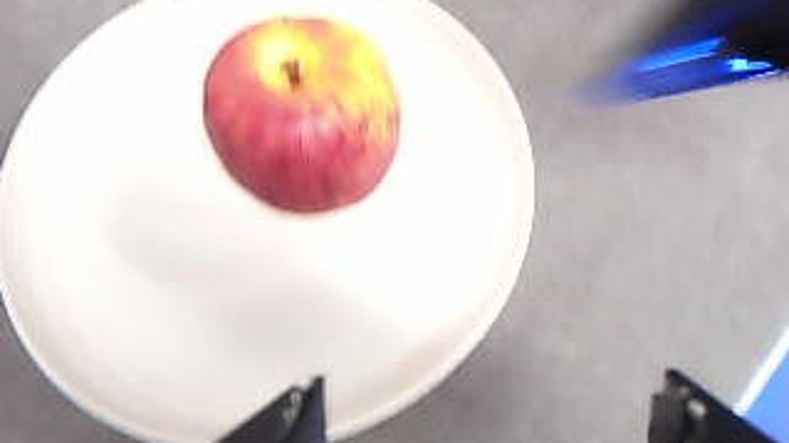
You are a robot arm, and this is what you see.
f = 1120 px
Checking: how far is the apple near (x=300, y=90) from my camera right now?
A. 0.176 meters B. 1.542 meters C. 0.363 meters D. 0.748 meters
C
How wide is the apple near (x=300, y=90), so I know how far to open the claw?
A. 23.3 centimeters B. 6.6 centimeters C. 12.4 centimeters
B
